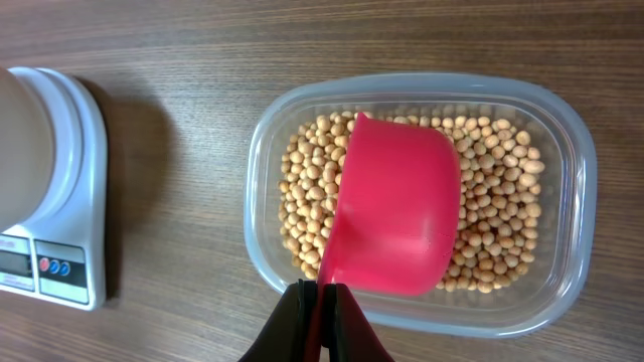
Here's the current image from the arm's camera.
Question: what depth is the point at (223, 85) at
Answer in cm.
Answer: 26.8cm

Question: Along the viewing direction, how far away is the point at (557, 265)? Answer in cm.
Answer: 14.1cm

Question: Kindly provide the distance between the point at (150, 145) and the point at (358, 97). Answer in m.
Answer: 0.213m

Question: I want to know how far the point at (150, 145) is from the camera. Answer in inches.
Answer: 11.5in

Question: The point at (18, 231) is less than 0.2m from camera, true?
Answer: Nope

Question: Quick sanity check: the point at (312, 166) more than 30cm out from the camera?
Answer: Nope

